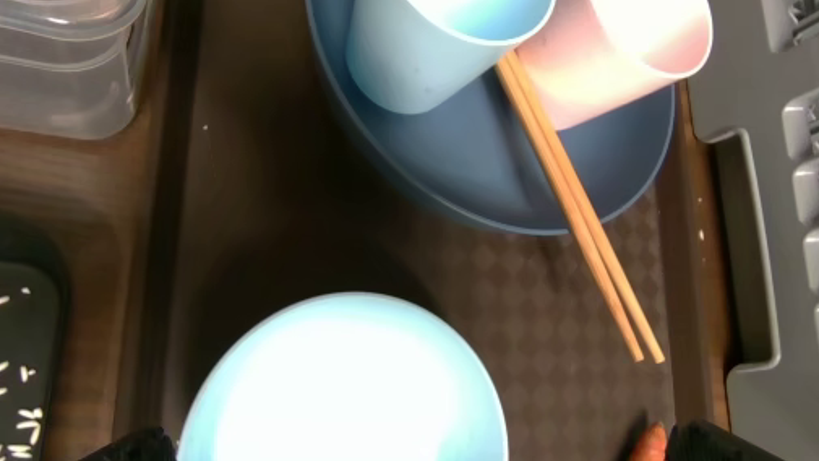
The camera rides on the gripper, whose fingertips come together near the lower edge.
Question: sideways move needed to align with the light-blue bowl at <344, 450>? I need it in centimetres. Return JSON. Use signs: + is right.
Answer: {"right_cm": -3.1}

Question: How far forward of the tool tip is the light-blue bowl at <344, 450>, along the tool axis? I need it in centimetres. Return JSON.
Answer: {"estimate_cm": 9.6}

